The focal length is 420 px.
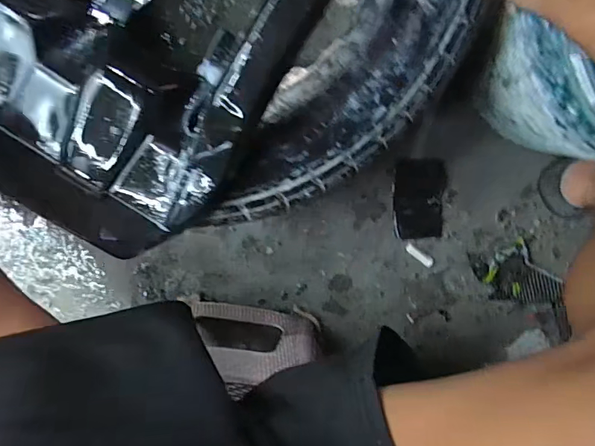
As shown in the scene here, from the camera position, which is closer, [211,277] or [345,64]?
[345,64]

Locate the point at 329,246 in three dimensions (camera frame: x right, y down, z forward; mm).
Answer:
(49, 35, 628)

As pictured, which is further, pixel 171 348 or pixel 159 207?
pixel 171 348

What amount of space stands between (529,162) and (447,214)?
0.13 meters

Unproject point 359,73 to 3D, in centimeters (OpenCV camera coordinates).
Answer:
(5.5, -13.0, 36.5)

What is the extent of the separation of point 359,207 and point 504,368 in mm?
324

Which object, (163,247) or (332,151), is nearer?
(332,151)

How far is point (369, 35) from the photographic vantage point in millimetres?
368

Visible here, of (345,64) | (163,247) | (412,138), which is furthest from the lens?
(163,247)

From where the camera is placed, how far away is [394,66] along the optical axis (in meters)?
0.35

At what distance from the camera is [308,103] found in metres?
0.38

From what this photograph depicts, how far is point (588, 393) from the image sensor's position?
25.9cm

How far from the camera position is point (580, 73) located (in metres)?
0.27

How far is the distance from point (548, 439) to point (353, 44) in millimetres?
348

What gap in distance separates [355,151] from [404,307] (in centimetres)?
34.4

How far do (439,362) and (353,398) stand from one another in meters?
0.33

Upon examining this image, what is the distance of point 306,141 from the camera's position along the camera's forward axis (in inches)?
14.47

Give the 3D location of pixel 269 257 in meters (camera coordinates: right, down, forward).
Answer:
(-0.040, 0.051, 0.637)

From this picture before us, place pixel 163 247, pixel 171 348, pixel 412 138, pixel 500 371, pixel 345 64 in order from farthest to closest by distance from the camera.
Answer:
pixel 163 247
pixel 412 138
pixel 171 348
pixel 345 64
pixel 500 371

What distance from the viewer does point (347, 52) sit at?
375 millimetres

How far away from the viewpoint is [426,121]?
1.915ft

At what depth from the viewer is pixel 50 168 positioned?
1.274 feet

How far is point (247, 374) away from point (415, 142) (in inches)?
14.82
